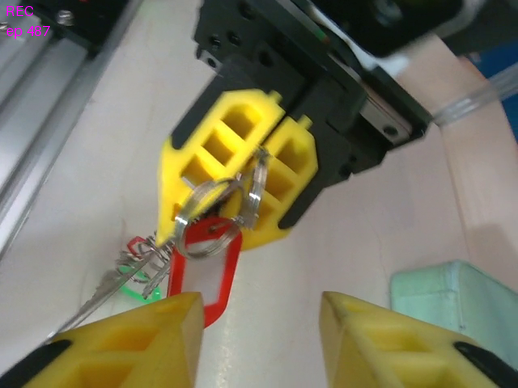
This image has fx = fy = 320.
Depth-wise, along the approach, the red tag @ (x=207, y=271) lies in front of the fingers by 0.7 cm.
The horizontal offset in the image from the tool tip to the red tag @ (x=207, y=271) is 1.7 cm to the left.
